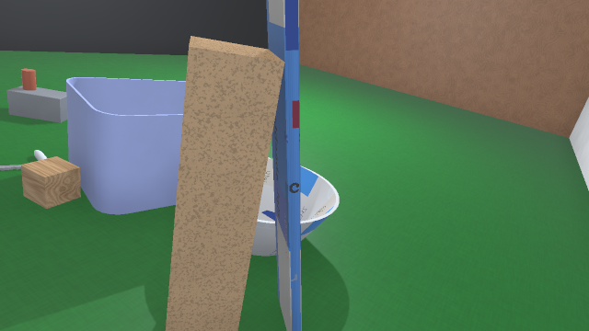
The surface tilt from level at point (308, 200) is 60 deg.
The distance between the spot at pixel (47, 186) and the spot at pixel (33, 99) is 22.9cm.
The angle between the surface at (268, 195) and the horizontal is 60 deg.
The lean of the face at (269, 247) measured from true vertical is 30 deg.
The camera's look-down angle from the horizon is 21 deg.
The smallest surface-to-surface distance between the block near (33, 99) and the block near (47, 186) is 17.5cm.
